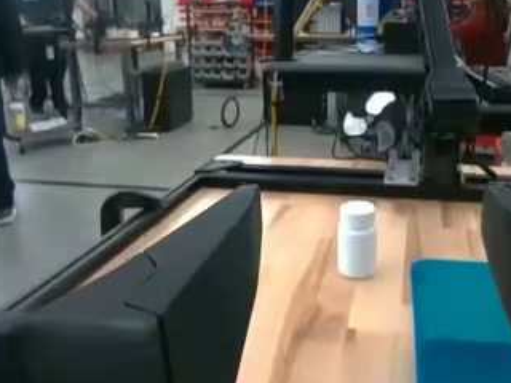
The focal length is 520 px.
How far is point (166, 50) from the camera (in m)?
4.45
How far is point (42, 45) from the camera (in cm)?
369.4
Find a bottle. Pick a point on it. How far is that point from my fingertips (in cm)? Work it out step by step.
Where the fingertips would meet: at (375, 208), depth ≈ 11.0 cm
Bottle: at (356, 227), depth ≈ 50.5 cm
Ahead = object depth - fingertip depth = 50.5 - 11.0 = 39.5 cm
Right of the fingertips ≈ 1.9 cm
Down from the fingertips ≈ 8.8 cm
Distance = sqrt(ahead^2 + right^2 + down^2) = sqrt(39.5^2 + 1.9^2 + 8.8^2) = 40.5 cm
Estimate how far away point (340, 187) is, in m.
0.73
